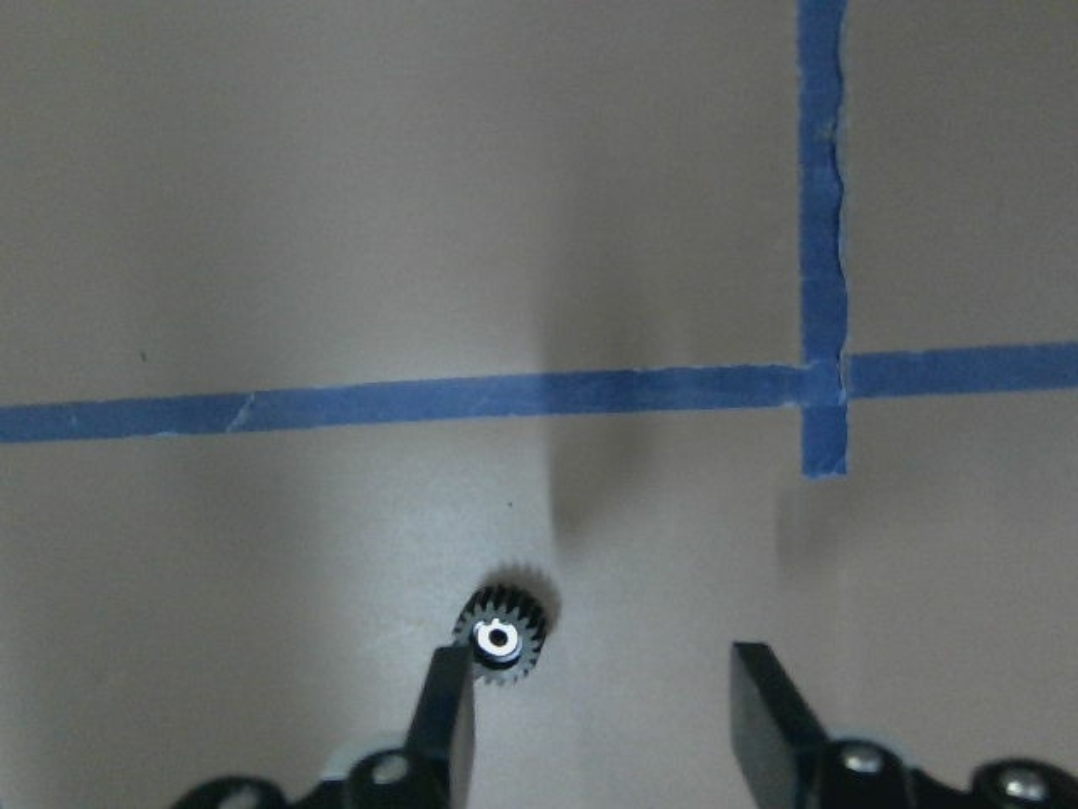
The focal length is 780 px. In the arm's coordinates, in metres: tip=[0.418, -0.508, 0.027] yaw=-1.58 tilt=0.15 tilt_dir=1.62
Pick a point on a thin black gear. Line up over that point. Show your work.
Thin black gear: at (511, 605)
Going straight down, the gripper lands at: (611, 623)
Error right in the picture ~ -0.024 m
Error up in the picture ~ 0.006 m
Picture right, in the arm's axes = (cos(yaw), sin(yaw)) = (cos(-1.58), sin(-1.58)) = (-0.009, -1.000)
Picture up, in the arm's axes = (-sin(yaw), cos(yaw)) = (1.000, -0.009)
Move = error right * picture right + error up * picture up = -0.024 * (-0.009, -1.000) + 0.006 * (1.000, -0.009) = (0.006, 0.024) m
Target = tip + move = (0.418, -0.508) + (0.006, 0.024) = (0.424, -0.484) m
Distance to move = sqrt(0.006**2 + 0.024**2) = 0.025 m
Already lined up (within 0.02 m)? 0.025 >= 0.02, so no
